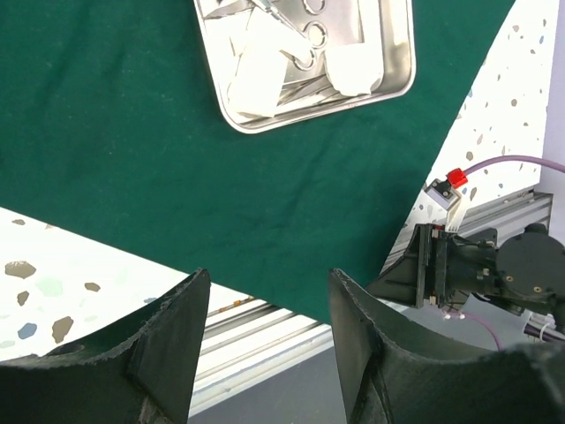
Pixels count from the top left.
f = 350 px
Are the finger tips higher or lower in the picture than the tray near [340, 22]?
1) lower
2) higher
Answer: 1
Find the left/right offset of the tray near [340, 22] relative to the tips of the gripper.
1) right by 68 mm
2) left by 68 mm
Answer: 1
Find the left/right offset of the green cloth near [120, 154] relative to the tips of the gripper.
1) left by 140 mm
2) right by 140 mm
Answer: 1
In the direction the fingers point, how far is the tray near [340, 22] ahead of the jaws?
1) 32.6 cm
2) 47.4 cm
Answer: 1
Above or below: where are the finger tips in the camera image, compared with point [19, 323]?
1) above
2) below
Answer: 1
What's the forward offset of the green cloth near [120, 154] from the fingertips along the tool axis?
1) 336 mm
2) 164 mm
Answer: 2
